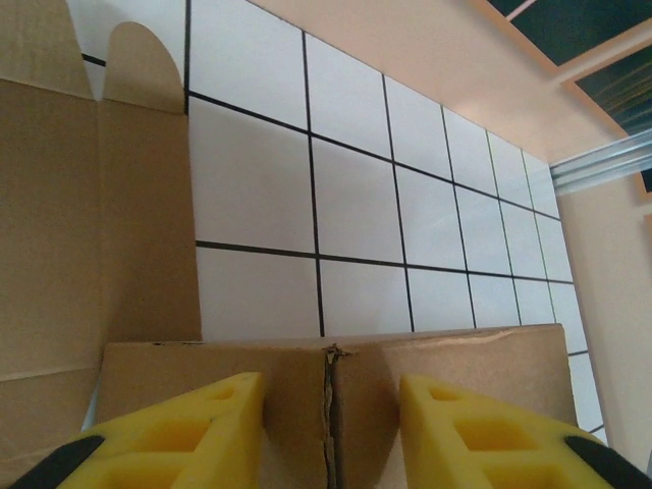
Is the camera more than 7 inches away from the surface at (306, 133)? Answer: yes
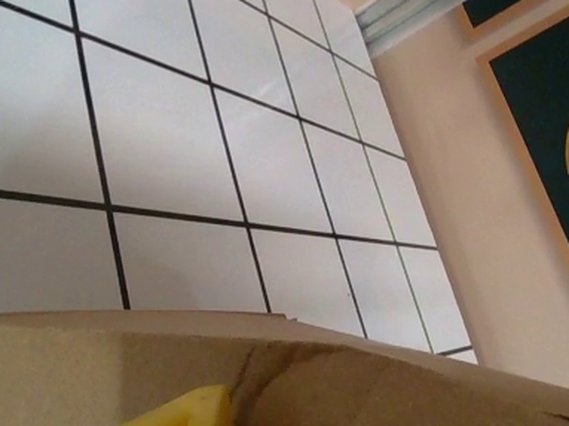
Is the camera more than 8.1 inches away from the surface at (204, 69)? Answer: yes
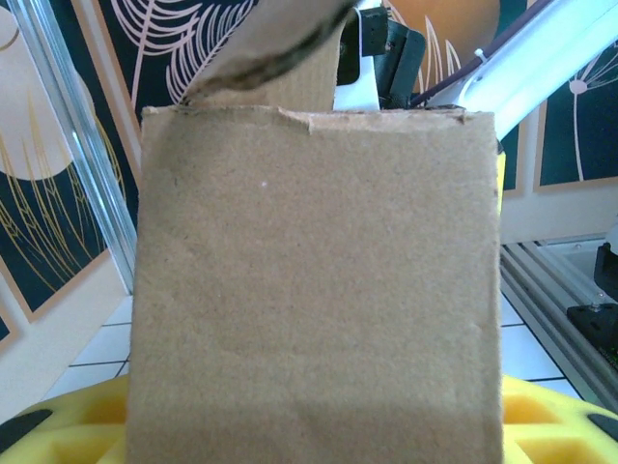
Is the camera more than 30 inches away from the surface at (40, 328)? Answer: no
